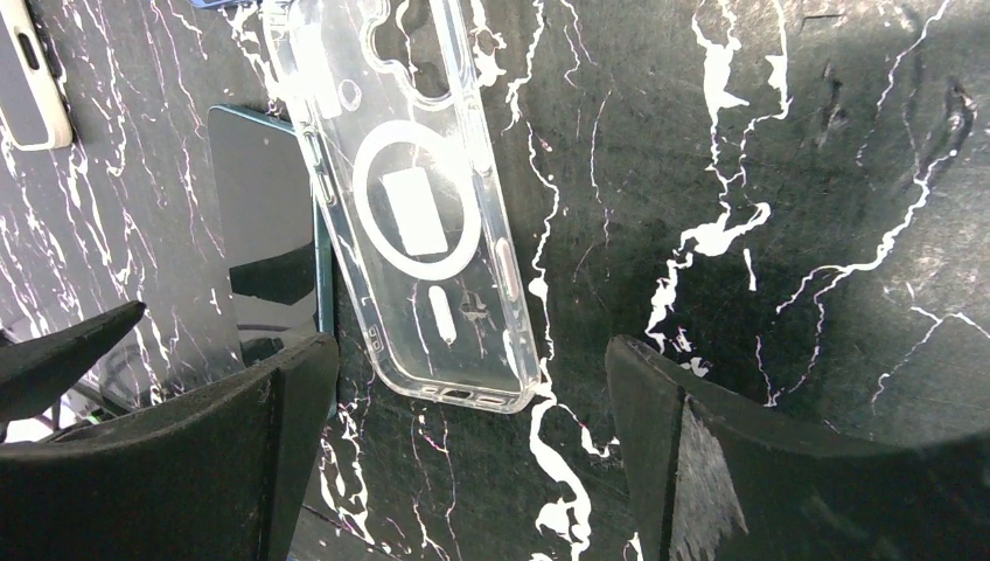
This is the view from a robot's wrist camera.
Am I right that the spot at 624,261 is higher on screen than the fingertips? yes
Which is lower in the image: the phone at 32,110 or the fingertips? the fingertips
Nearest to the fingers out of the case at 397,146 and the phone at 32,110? the case
